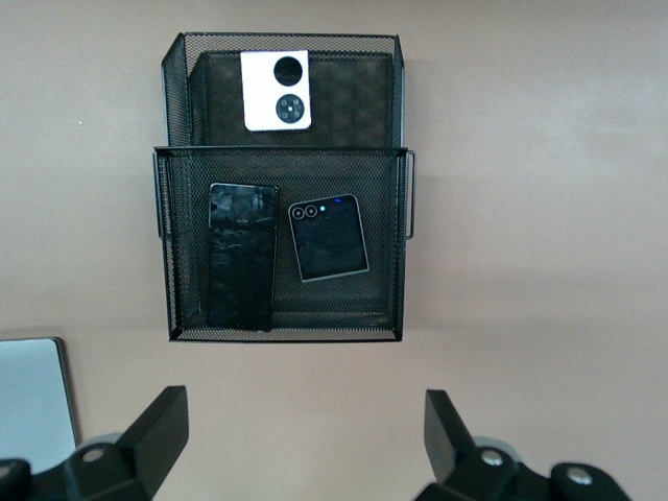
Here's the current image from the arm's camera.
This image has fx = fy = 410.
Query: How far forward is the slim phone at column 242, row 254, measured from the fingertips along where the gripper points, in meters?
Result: 0.264 m
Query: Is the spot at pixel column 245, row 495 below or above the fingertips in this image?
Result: below
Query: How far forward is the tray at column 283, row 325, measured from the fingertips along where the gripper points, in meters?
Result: 0.280 m
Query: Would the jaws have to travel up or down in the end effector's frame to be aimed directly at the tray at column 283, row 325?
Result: down
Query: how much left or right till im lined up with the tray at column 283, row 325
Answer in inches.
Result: 1.8 in to the left
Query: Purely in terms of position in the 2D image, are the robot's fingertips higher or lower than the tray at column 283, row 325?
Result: lower
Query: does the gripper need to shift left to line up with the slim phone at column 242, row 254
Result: yes
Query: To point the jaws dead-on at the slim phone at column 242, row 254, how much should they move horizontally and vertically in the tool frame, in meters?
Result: 0.085 m to the left and 0.027 m up
